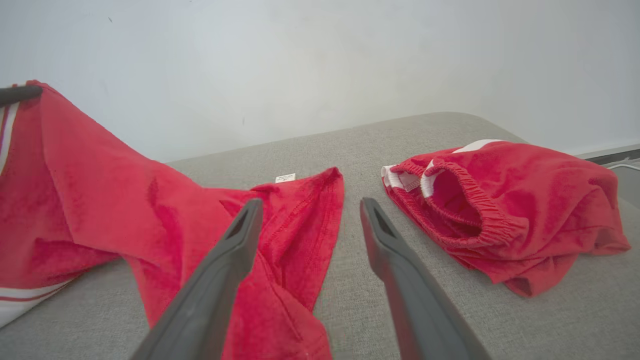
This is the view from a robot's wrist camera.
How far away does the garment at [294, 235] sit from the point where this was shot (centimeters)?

21.1

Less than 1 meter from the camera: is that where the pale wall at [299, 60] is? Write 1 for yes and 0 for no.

1

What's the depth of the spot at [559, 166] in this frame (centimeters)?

17.8

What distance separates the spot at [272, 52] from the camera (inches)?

18.9

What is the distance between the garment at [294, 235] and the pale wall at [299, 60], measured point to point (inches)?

15.8

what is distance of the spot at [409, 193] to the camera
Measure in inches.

9.1

